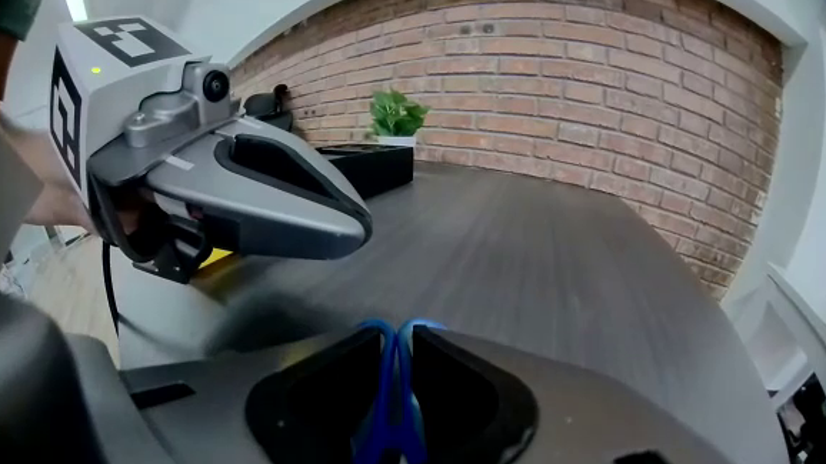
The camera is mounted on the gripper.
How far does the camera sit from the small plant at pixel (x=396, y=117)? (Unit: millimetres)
511mm
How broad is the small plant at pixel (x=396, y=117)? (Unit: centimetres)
14.8cm
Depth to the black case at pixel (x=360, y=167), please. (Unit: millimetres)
358mm
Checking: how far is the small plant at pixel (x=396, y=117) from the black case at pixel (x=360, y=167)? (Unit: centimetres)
23.6cm
